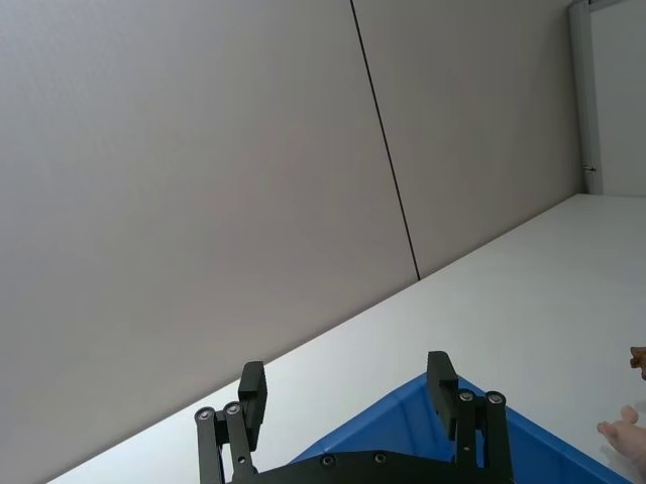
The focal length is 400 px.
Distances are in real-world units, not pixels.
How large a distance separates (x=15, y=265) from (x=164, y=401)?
228 millimetres

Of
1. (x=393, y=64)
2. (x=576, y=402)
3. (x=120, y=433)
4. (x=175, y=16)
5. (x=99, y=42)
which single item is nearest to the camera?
(x=576, y=402)

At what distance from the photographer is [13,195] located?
394 millimetres

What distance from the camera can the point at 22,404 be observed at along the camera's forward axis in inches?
16.47

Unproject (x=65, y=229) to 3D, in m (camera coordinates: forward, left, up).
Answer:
(0.418, 0.275, 0.007)

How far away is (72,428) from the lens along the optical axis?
444 mm

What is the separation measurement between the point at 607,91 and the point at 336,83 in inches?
19.63

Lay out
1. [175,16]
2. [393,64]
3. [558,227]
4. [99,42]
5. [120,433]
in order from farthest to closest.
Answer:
[558,227] → [393,64] → [120,433] → [175,16] → [99,42]

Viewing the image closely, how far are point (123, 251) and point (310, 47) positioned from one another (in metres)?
0.342

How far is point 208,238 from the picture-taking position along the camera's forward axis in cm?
48.9

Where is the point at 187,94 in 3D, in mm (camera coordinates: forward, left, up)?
(456, 158, 163)

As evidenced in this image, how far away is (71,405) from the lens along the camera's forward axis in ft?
1.445

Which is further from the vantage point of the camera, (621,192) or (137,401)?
(621,192)

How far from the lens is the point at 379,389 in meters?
0.433

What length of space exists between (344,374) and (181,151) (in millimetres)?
326

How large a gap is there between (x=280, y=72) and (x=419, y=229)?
1.046 feet

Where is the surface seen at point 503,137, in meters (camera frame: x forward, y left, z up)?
(0.686, -0.309, 0.170)

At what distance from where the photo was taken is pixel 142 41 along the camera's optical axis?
42.9 cm

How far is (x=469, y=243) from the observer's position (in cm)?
69.6

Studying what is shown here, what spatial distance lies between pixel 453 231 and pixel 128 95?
1.699ft

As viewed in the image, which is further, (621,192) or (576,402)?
(621,192)

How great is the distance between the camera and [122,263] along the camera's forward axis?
17.60 inches
